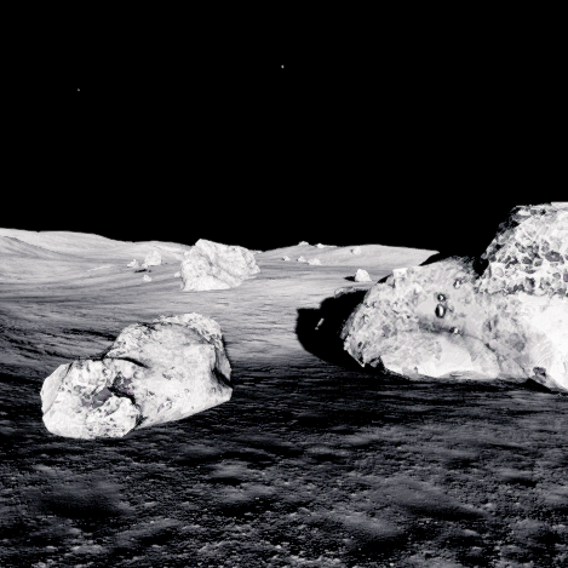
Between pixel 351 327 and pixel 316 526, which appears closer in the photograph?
pixel 316 526

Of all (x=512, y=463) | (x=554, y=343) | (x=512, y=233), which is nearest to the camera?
(x=512, y=463)

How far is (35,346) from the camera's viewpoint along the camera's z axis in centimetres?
2155

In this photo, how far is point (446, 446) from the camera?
9.56 metres

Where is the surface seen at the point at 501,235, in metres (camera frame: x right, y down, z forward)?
(8.43, -1.85, 14.89)

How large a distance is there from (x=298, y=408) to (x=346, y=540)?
7.02 m

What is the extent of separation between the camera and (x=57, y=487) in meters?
6.65

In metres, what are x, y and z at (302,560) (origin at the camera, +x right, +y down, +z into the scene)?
(0.24, 3.66, 5.13)

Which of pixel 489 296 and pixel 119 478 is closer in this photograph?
pixel 119 478

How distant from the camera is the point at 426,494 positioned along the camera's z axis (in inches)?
278

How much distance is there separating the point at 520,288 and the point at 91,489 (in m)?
14.2

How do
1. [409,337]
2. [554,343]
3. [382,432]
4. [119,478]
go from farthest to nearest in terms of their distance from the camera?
[409,337]
[554,343]
[382,432]
[119,478]

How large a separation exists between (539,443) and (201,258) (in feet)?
173

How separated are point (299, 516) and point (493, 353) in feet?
36.3

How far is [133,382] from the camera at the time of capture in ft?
31.5

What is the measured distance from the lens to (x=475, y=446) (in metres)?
9.61

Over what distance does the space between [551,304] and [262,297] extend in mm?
37873

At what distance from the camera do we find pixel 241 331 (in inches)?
1358

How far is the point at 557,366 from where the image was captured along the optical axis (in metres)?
12.5

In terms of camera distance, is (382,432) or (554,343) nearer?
(382,432)

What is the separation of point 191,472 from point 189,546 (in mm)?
2317

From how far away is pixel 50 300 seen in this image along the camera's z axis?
4651cm

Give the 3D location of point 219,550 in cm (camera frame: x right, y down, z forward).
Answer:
(-86, 359, 523)
